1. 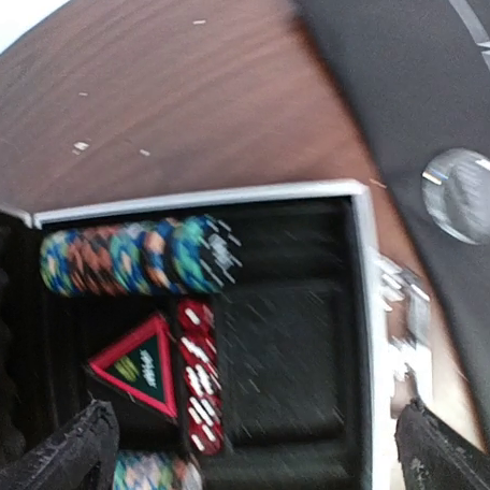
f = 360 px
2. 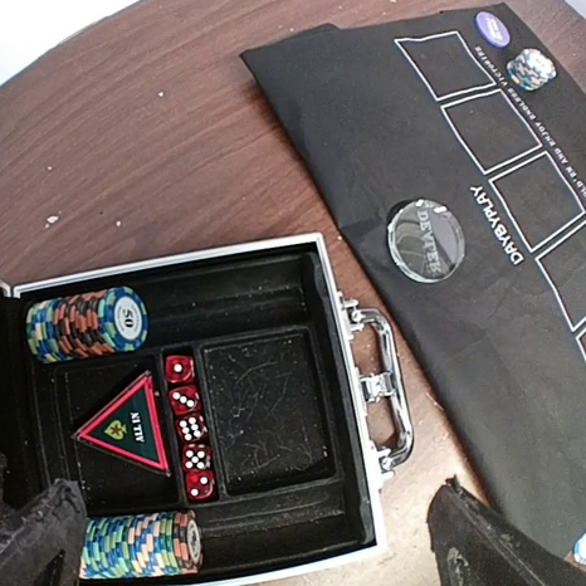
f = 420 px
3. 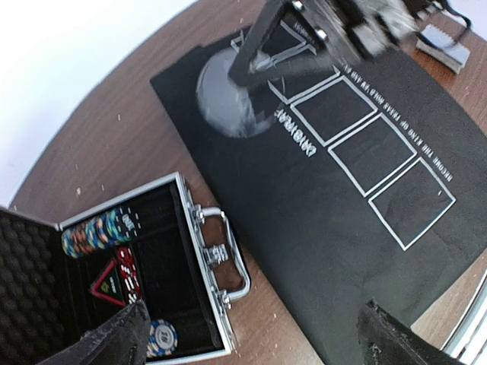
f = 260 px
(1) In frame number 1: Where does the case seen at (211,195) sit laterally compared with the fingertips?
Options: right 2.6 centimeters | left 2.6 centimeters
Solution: left 2.6 centimeters
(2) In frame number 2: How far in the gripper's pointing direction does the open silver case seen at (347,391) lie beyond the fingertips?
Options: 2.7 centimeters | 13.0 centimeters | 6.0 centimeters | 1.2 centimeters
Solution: 13.0 centimeters
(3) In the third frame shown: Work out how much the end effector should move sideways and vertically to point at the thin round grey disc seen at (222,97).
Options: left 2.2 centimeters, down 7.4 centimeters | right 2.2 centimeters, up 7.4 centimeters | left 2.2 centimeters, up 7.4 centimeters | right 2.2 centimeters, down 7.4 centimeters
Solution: left 2.2 centimeters, up 7.4 centimeters
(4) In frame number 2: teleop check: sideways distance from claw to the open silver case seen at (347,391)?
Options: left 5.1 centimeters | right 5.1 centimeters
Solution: right 5.1 centimeters
